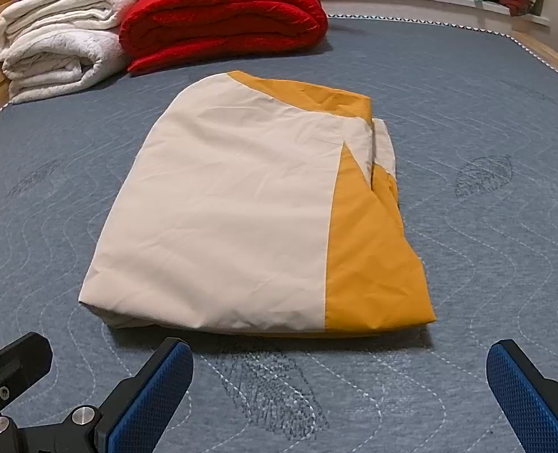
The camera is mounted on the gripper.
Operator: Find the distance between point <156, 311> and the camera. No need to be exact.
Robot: 29cm
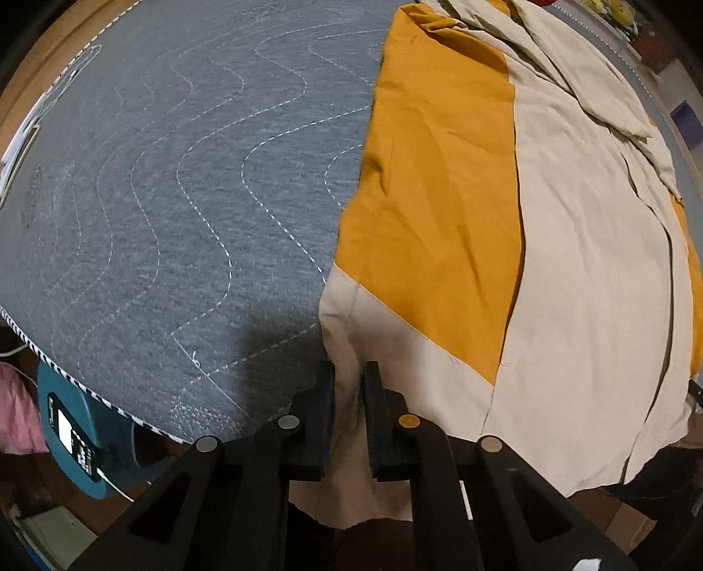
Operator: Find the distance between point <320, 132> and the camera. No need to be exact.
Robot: 16cm
